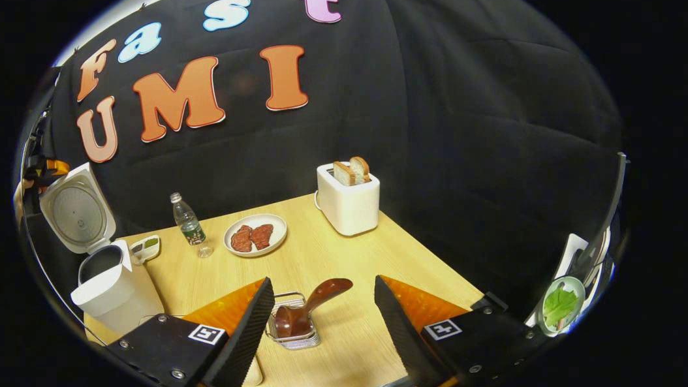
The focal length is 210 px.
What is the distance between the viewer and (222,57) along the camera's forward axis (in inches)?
19.39

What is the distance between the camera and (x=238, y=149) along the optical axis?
0.679 m

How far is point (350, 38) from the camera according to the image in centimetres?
64.4

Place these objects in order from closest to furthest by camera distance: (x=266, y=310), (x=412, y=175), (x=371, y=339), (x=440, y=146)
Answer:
1. (x=266, y=310)
2. (x=371, y=339)
3. (x=440, y=146)
4. (x=412, y=175)

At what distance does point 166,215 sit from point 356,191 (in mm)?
795

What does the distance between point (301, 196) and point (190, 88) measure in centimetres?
64.3

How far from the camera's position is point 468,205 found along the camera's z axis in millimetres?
707

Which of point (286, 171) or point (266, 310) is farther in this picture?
point (286, 171)

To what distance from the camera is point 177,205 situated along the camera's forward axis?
1.337 feet

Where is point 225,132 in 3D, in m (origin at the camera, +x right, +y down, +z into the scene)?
(-0.420, -0.248, 0.631)

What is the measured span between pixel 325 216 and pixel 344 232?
0.135 metres

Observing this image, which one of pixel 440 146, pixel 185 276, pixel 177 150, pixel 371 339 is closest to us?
pixel 371 339

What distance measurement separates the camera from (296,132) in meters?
0.748

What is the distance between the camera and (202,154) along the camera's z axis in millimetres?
625

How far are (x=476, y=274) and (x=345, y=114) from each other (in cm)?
94.2

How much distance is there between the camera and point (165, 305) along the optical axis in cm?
29.0

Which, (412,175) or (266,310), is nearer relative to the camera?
(266,310)

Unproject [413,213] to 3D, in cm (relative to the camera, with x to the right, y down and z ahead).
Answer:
(33.4, 10.6, 95.6)

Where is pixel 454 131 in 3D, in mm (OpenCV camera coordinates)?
(428, -261, 683)

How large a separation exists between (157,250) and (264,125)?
2.125ft

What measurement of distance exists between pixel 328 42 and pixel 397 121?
1.670ft

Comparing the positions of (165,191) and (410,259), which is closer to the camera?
(410,259)

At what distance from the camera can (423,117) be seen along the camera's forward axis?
0.781 metres
